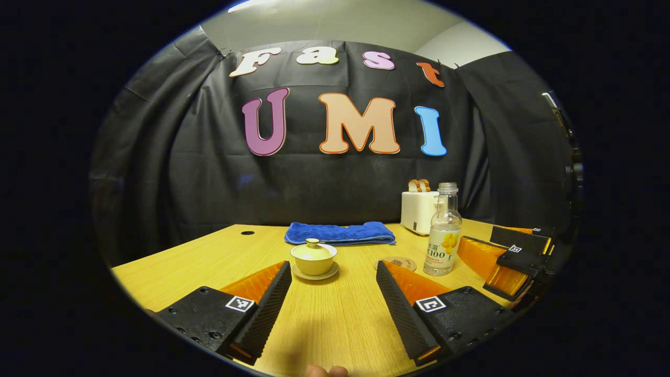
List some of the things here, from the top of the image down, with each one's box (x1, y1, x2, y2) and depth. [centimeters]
1. purple letter U: [242, 88, 289, 156], 62.5 cm
2. orange letter M: [319, 93, 400, 154], 60.6 cm
3. blue letter I: [415, 106, 447, 156], 66.2 cm
4. clear glass bottle: [423, 183, 462, 276], 22.8 cm
5. white toaster: [400, 191, 439, 236], 50.7 cm
6. blue towel: [285, 221, 396, 245], 47.6 cm
7. yellow lidded bowl: [290, 238, 337, 275], 25.5 cm
8. round wooden coaster: [374, 257, 417, 271], 29.6 cm

